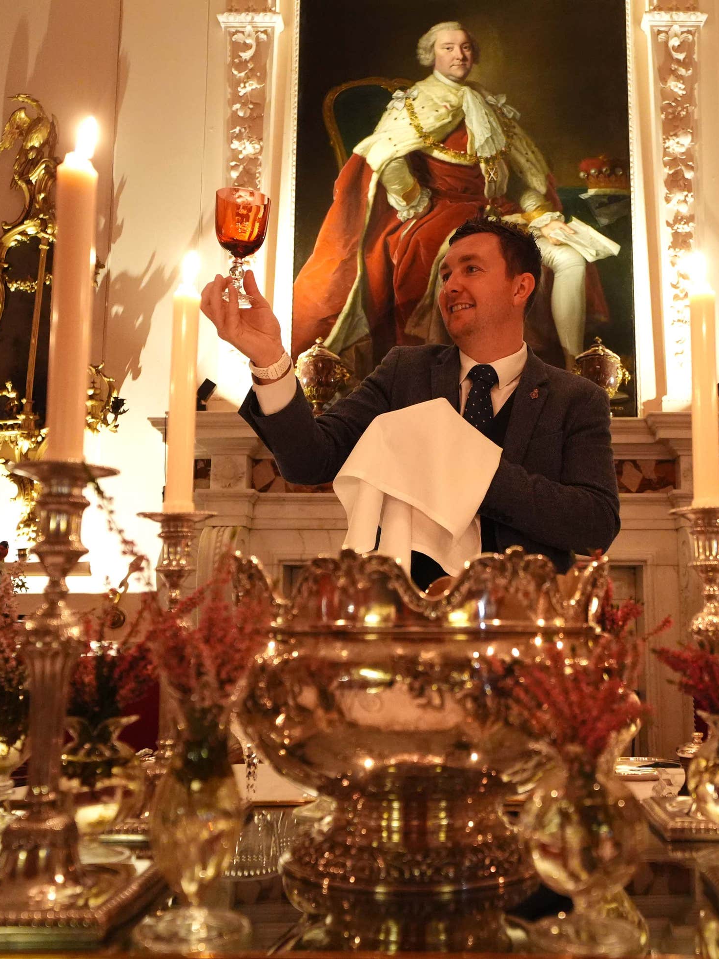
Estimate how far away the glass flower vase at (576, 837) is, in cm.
64.4
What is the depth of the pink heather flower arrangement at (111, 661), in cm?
91.7
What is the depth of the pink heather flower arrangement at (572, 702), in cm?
66.1
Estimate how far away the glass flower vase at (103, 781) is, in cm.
86.8
